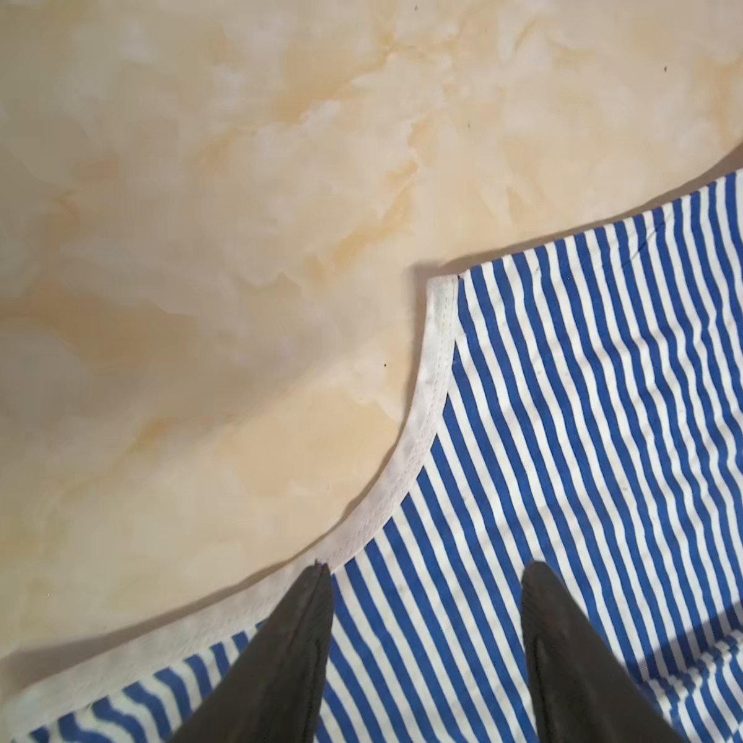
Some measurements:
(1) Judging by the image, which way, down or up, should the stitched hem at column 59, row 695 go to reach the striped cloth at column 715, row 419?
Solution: Up.
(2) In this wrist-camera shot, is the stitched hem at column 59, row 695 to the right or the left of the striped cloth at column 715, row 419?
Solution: Left.
